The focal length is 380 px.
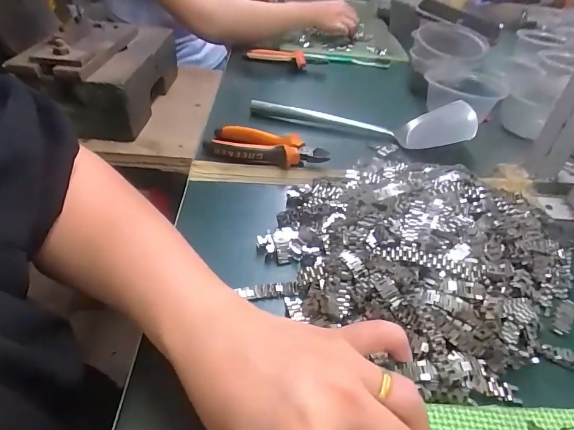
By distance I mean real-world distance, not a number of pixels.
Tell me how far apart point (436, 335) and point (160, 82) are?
544 millimetres

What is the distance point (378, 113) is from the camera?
0.777 metres

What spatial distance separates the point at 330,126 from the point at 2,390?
0.473m

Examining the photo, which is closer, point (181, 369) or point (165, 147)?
point (181, 369)

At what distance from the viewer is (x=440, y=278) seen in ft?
0.975

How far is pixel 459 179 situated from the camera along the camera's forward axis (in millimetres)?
389

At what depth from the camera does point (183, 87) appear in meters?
0.650

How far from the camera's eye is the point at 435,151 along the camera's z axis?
0.482m

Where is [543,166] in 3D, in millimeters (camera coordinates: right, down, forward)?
(317, -60, 468)

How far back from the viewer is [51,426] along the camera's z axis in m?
0.175

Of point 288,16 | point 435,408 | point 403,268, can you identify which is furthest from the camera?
point 288,16

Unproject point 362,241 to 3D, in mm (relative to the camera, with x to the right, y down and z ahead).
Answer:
(65, 22, 326)

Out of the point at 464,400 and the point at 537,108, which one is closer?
the point at 464,400

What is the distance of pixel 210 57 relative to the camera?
3.255 feet

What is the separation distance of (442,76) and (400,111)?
9.5cm

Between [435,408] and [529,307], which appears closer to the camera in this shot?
[435,408]

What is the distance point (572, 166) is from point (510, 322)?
0.335m

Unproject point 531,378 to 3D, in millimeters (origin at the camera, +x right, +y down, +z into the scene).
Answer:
(181, 121, 280)

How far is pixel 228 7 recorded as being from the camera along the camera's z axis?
0.855 m

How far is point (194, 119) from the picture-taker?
562mm

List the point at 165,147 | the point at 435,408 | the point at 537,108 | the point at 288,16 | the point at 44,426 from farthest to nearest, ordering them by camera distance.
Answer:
1. the point at 288,16
2. the point at 537,108
3. the point at 165,147
4. the point at 435,408
5. the point at 44,426

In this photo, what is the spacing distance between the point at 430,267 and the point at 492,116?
1.348 ft

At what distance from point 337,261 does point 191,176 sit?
0.715 feet
